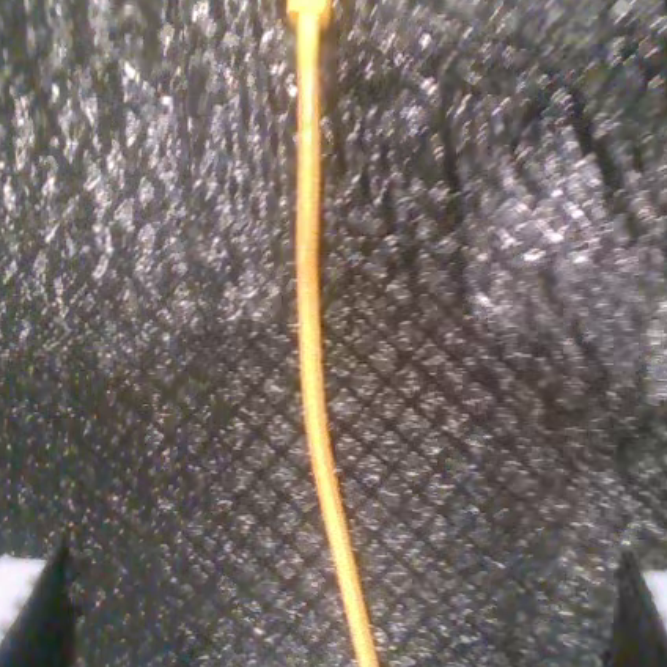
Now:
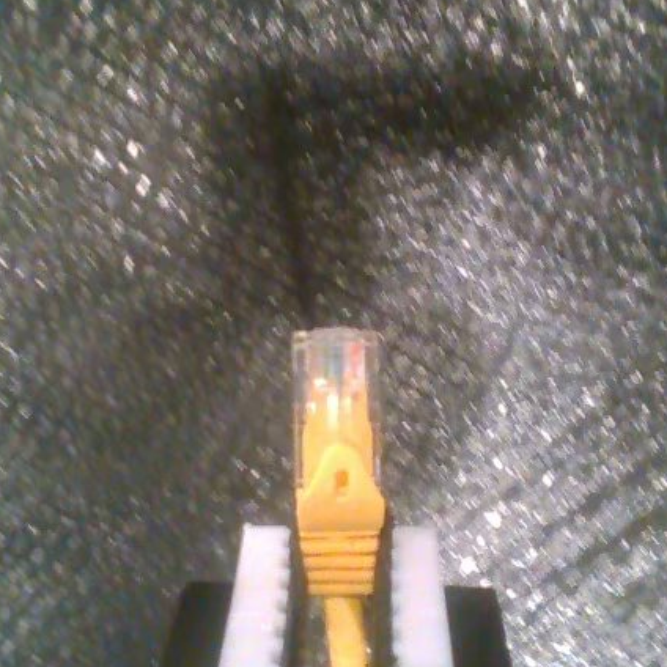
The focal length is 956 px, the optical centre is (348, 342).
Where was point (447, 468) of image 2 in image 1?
out of view
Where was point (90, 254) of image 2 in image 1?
out of view
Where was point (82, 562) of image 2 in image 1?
out of view
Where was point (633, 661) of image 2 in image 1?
out of view
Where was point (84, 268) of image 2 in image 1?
out of view
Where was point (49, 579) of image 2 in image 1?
out of view
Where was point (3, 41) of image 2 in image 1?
out of view
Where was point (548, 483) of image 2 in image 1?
out of view
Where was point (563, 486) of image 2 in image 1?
out of view
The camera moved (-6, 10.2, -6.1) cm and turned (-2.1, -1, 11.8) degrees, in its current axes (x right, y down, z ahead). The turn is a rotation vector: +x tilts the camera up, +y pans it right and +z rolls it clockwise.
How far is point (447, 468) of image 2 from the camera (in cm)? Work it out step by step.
Match in image 1: out of view, so can't triangulate
Depth ≈ 34.6 cm
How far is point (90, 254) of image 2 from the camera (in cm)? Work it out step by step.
Match in image 1: out of view, so can't triangulate
Depth ≈ 34.8 cm
